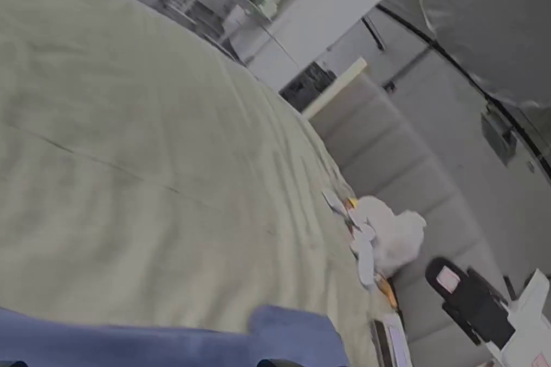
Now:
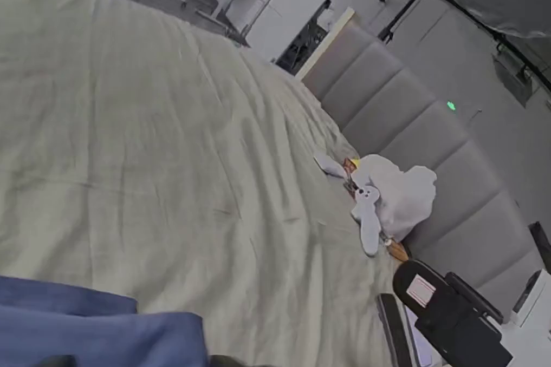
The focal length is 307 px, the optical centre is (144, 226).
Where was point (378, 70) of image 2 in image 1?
[381, 119]
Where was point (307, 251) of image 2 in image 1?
[325, 275]
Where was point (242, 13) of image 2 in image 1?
[248, 43]
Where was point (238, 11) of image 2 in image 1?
[244, 40]
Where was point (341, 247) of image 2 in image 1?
[347, 275]
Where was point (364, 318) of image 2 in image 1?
[363, 338]
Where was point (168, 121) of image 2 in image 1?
[221, 142]
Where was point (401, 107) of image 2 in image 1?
[399, 157]
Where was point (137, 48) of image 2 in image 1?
[185, 67]
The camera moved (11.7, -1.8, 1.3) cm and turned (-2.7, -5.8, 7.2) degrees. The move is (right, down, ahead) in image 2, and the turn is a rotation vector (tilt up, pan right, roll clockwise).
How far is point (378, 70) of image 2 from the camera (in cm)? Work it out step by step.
Same point in image 1: (381, 119)
Lens distortion: too large to triangulate
Estimated depth ≈ 71.9 cm
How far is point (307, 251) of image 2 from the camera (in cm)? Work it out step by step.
Same point in image 1: (325, 275)
Lens distortion: too large to triangulate
Estimated depth ≈ 41.6 cm
